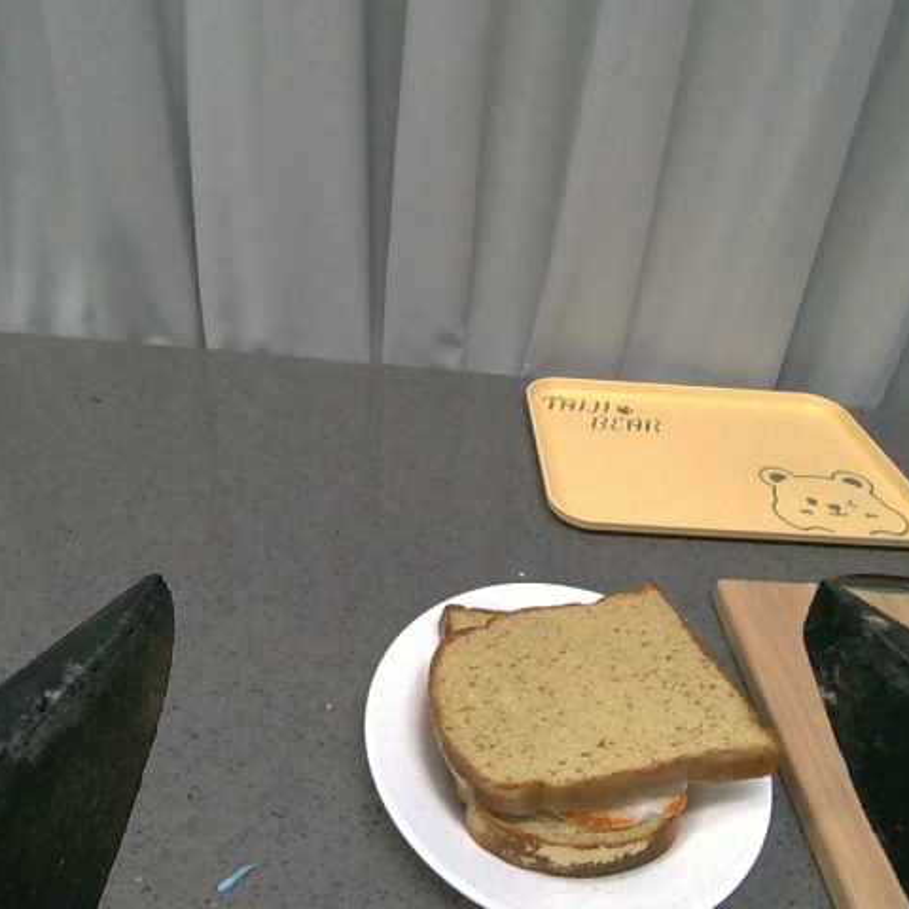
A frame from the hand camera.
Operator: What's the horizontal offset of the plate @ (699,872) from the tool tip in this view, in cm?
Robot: Estimate: 11.4 cm to the right.
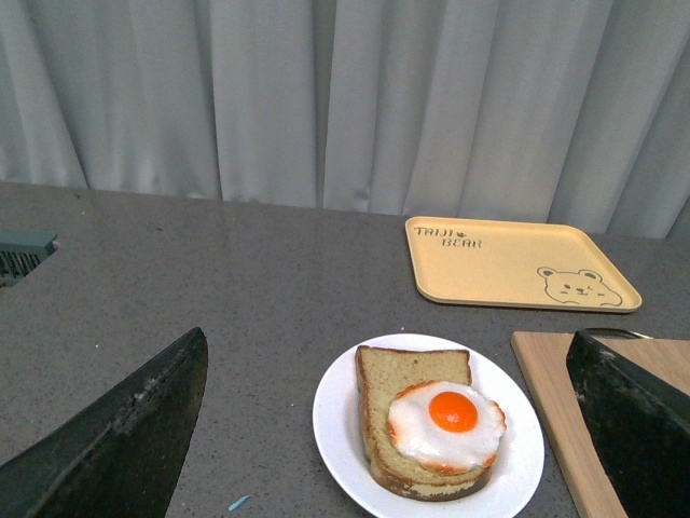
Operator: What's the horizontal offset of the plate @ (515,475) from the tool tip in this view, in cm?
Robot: Estimate: 12.6 cm to the right.
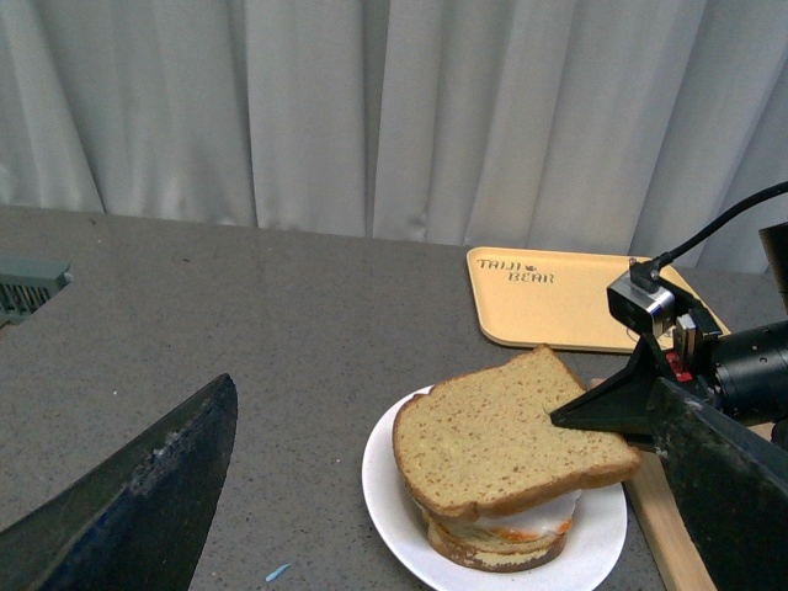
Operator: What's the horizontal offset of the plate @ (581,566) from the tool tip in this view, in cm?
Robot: Estimate: 11.5 cm to the right.
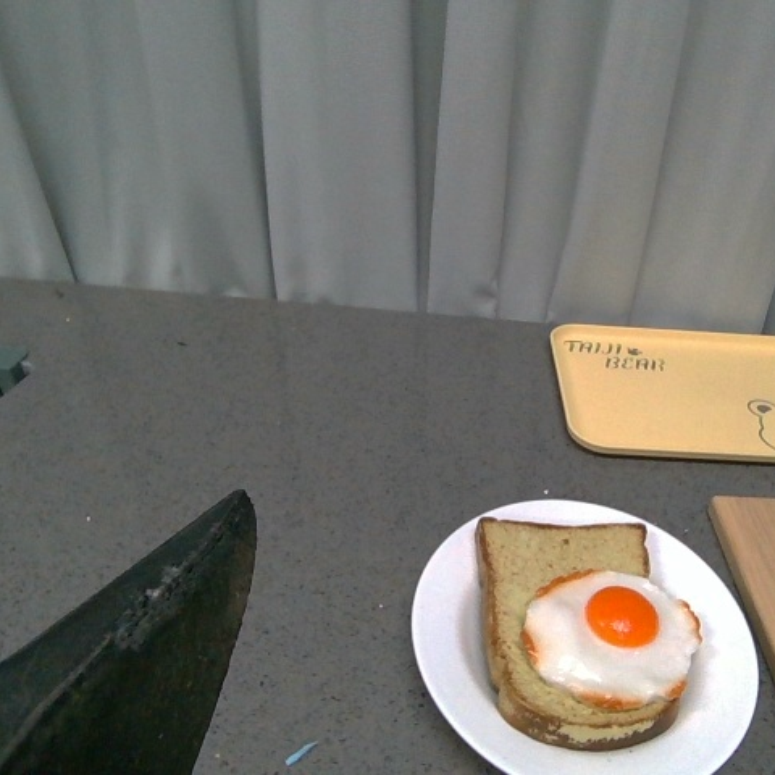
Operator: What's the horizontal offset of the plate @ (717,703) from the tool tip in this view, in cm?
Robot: Estimate: 12.8 cm to the right.
